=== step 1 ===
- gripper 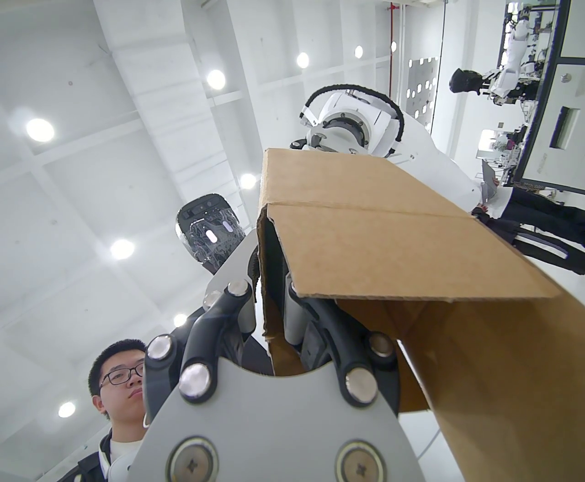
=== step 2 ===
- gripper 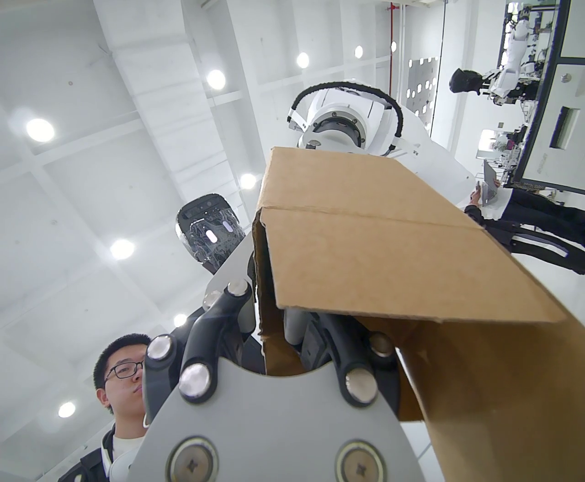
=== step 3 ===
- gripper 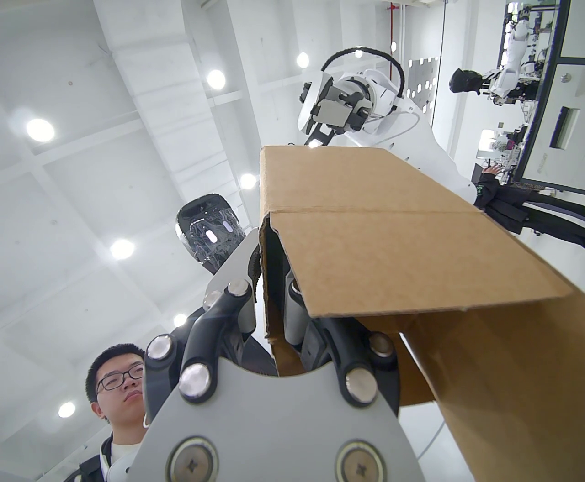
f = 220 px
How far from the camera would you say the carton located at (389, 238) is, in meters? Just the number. 0.09
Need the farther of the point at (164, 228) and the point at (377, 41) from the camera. point at (377, 41)
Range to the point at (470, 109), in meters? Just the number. 4.86
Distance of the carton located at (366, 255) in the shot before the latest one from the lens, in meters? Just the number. 0.08
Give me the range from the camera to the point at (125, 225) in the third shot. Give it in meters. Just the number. 2.95
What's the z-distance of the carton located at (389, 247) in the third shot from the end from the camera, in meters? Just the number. 0.09
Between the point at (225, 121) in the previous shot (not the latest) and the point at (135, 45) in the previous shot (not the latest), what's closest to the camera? point at (135, 45) in the previous shot (not the latest)
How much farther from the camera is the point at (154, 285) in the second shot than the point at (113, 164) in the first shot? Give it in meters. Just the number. 0.73
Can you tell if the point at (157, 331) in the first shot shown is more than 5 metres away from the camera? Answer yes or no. No
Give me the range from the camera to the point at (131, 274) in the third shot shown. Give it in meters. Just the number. 3.16
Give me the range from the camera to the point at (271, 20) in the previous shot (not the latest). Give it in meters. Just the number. 3.72
